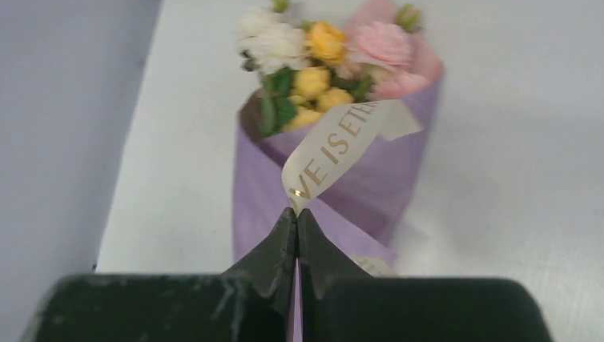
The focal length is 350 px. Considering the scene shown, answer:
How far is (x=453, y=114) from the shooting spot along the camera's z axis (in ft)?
1.272

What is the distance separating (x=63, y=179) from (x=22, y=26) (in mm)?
291

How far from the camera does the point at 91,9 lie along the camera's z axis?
2.177ft

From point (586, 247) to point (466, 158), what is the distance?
0.443 ft

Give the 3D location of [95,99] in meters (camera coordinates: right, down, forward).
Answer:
(-0.440, -0.152, 0.712)

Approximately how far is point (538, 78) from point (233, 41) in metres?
0.447

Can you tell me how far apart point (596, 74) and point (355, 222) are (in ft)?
0.925

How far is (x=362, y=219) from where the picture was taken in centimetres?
39.5

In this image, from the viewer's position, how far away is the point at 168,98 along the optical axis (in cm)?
64.2

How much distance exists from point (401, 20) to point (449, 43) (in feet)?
0.209

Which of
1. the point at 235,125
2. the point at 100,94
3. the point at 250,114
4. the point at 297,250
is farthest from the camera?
the point at 100,94

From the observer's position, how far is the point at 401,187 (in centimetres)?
39.5

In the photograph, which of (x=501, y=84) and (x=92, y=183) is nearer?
(x=501, y=84)

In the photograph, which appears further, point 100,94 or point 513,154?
point 100,94

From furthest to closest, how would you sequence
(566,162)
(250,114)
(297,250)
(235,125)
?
(235,125) → (250,114) → (566,162) → (297,250)

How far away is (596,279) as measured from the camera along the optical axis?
31.0 centimetres

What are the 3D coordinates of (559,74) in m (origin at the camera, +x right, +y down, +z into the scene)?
(0.263, -0.099, 0.345)

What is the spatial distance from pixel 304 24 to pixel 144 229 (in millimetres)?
459

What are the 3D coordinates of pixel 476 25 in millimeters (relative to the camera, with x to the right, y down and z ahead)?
(199, -167, 389)

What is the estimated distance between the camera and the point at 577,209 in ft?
1.057

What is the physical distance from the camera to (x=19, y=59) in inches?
23.04

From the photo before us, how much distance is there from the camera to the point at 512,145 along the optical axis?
14.00 inches

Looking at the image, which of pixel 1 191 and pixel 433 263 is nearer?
pixel 433 263
